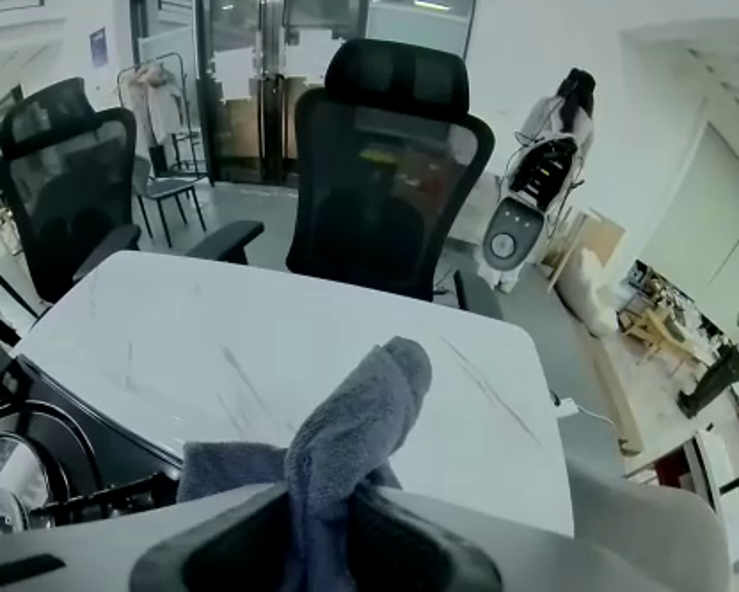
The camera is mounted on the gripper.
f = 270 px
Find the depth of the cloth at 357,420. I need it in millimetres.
94 mm

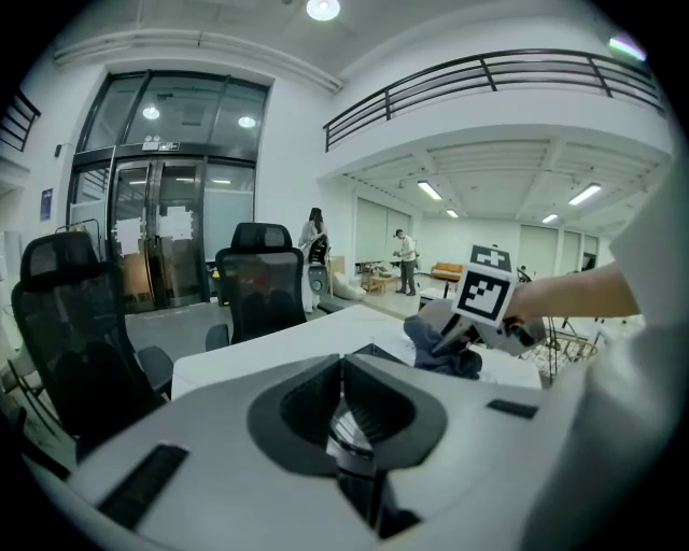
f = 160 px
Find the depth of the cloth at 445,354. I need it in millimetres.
230 mm

